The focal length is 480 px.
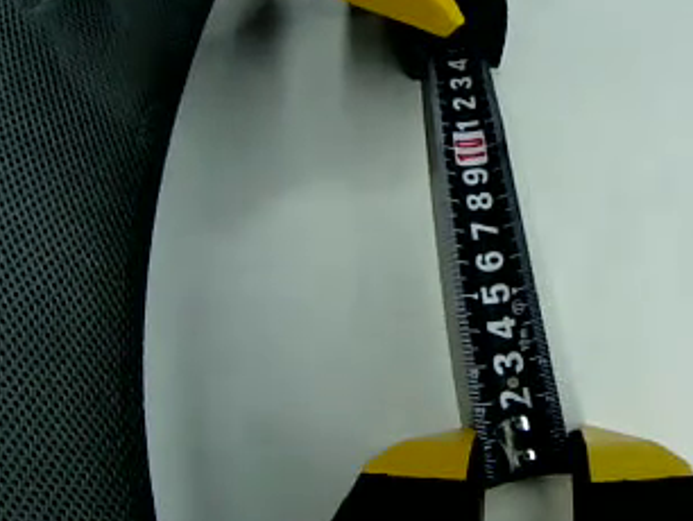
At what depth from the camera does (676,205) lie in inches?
5.06

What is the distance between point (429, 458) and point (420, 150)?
11.0cm

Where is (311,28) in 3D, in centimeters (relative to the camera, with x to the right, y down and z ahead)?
(-2.3, -10.8, 21.3)

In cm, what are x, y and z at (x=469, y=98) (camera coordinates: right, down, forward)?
(4.0, -5.5, 15.2)

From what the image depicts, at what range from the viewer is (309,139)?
0.187 meters

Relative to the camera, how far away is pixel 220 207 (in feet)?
0.623

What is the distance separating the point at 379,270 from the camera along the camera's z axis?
6.18 inches

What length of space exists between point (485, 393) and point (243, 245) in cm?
10.4

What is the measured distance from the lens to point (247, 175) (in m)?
0.190

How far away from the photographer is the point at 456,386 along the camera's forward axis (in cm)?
13.5

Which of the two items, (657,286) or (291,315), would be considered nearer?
(657,286)

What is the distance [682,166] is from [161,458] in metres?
0.217

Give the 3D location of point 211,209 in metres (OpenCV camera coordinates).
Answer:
(-0.056, -0.019, 0.191)

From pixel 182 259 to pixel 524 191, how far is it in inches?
5.25

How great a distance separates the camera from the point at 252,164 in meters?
0.192

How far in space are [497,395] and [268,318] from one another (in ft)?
0.270

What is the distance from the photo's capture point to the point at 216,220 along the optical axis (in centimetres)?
18.8

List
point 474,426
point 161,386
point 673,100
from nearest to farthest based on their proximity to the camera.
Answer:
point 474,426, point 673,100, point 161,386

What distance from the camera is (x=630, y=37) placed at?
6.11 inches

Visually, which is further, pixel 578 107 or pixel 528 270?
pixel 578 107

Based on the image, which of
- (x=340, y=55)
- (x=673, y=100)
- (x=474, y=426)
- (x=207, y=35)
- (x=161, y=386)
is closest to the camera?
(x=474, y=426)

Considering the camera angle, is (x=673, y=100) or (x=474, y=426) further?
(x=673, y=100)

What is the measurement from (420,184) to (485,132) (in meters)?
0.030
